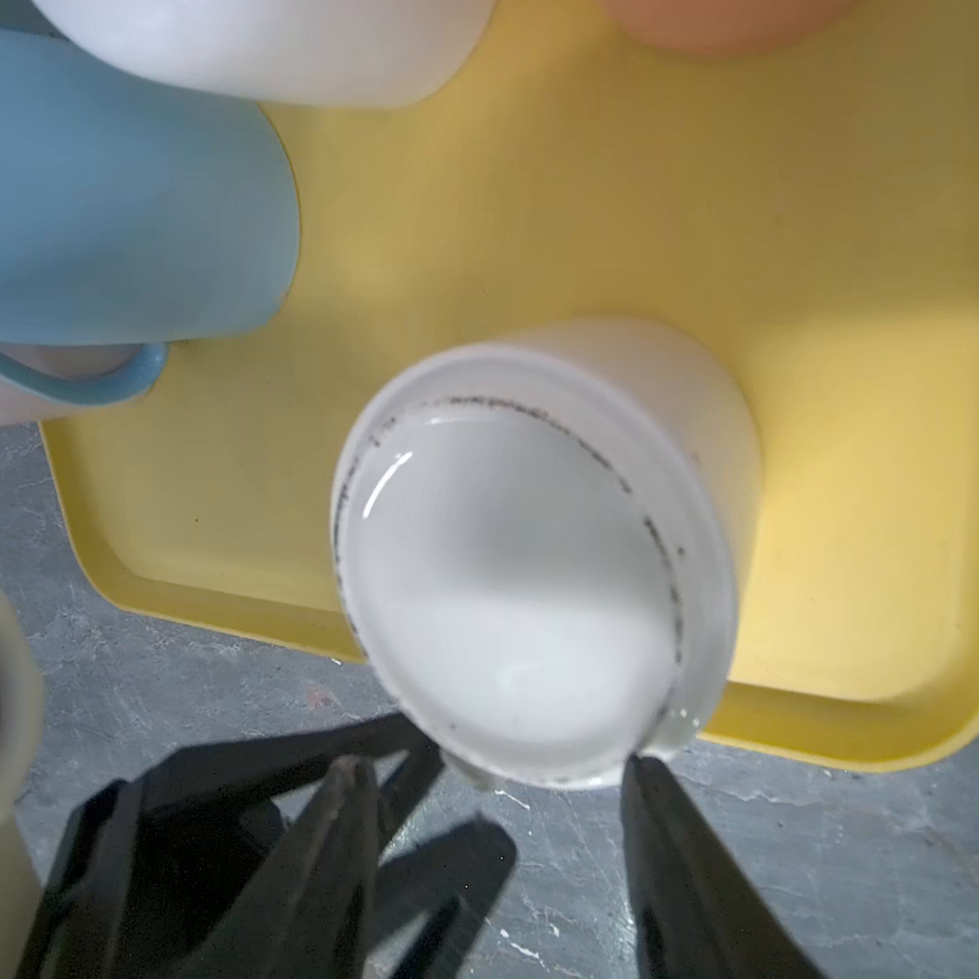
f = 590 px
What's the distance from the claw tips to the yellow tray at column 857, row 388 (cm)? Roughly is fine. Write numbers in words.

twelve centimetres

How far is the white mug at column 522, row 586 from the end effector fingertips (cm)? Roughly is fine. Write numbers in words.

three centimetres

